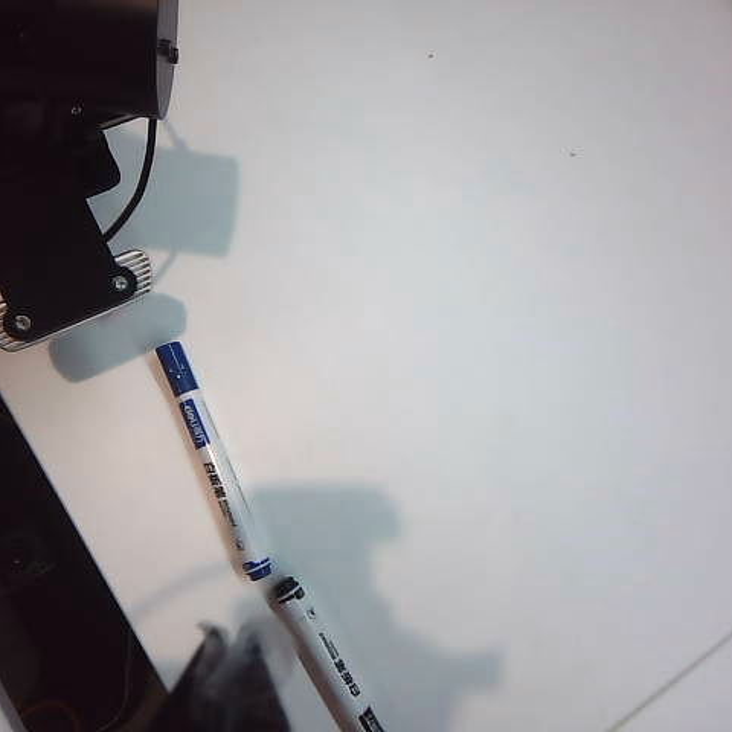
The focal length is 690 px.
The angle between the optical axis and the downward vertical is 16 deg.
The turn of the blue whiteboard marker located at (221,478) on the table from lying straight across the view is 66 deg.
